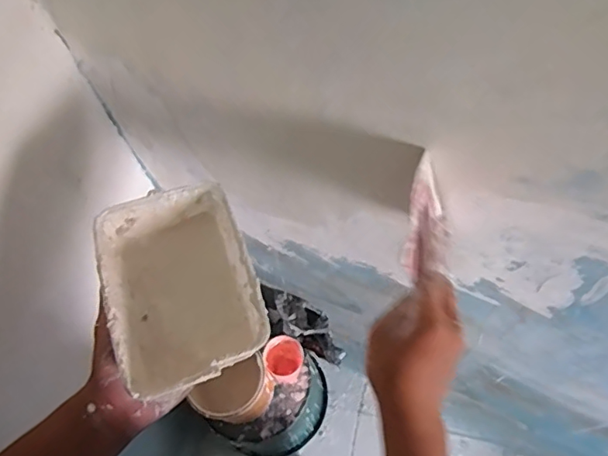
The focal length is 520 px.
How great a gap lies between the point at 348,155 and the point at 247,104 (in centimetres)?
11.5

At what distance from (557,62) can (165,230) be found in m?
0.361

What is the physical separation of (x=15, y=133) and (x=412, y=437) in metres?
0.479

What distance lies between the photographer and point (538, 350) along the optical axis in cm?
74.7

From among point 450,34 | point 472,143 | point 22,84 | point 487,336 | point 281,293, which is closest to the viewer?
point 450,34

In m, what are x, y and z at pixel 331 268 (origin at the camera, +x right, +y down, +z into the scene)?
(0.044, 0.065, 0.828)

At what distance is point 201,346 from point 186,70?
0.272m

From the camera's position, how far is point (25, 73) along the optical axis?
0.524 metres

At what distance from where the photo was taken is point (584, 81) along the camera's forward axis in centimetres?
31.6

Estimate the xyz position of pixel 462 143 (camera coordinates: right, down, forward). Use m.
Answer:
(0.128, -0.068, 0.421)

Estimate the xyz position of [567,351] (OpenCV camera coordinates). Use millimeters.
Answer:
(351, 165, 696)

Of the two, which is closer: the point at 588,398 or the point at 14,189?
the point at 14,189

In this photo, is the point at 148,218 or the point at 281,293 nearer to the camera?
the point at 148,218

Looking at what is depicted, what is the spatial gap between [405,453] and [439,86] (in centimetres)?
28.0

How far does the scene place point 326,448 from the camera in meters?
1.466

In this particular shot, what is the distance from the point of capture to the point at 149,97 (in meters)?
0.604

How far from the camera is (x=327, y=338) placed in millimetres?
1046

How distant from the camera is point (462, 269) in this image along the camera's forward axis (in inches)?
24.25

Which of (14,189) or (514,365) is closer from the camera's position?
(14,189)

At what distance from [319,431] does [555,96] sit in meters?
1.325

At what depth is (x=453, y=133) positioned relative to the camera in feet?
1.360

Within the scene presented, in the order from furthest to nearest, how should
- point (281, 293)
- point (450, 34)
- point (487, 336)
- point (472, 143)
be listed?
point (281, 293) > point (487, 336) > point (472, 143) > point (450, 34)

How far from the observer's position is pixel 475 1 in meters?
0.305
